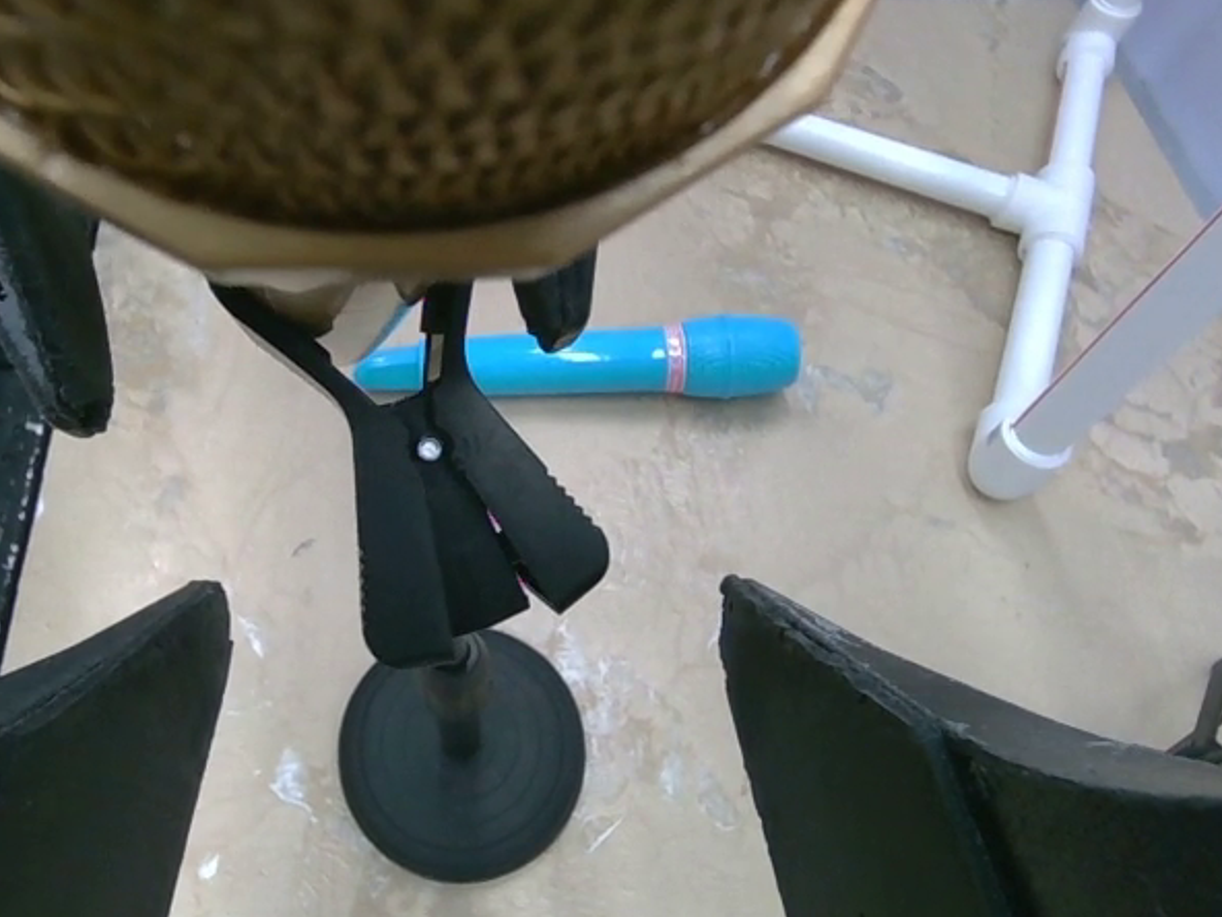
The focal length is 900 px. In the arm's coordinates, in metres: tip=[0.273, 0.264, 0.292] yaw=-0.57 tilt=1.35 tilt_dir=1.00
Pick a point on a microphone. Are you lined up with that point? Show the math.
Microphone: at (715, 356)
Where the gripper would land if lowered straight down: (473, 600)
Error right in the picture ~ 0.127 m
Error up in the picture ~ 0.221 m
Picture right, in the arm's axes = (cos(yaw), sin(yaw)) = (cos(-0.57), sin(-0.57)) = (0.842, -0.540)
Picture up, in the arm's axes = (-sin(yaw), cos(yaw)) = (0.540, 0.842)
Move = error right * picture right + error up * picture up = 0.127 * (0.842, -0.540) + 0.221 * (0.540, 0.842) = (0.226, 0.118) m
Goal = tip + move = (0.273, 0.264) + (0.226, 0.118) = (0.499, 0.382) m
Distance to move = sqrt(0.226**2 + 0.118**2) = 0.255 m
Lined up (within 0.02 m)? 0.255 >= 0.02, so no
